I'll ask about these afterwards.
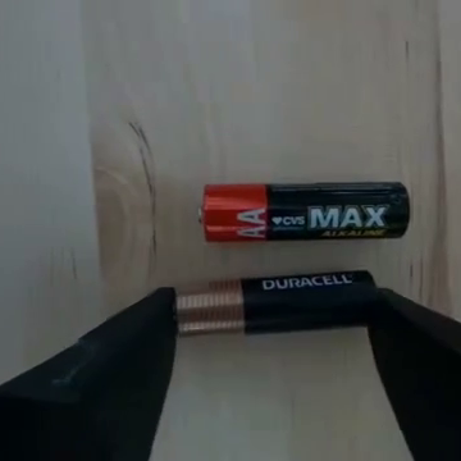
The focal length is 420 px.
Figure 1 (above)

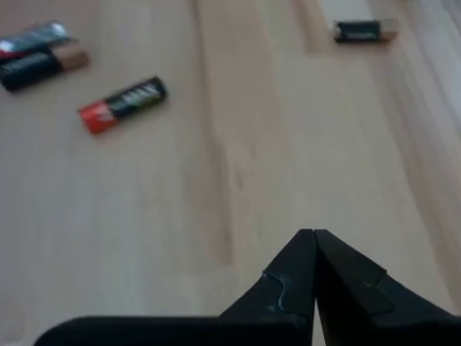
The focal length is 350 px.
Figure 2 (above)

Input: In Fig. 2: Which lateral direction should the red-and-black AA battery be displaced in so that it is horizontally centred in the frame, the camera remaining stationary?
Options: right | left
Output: right
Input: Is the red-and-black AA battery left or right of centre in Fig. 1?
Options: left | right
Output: right
